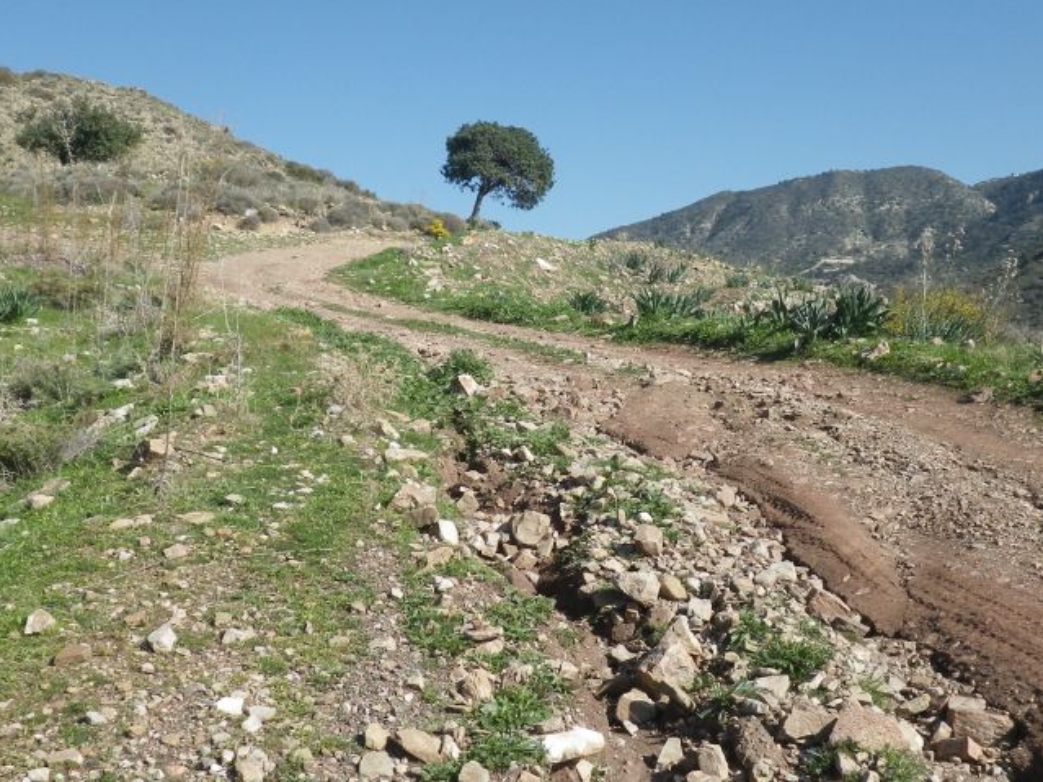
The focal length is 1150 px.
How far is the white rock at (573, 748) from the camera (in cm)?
360.0
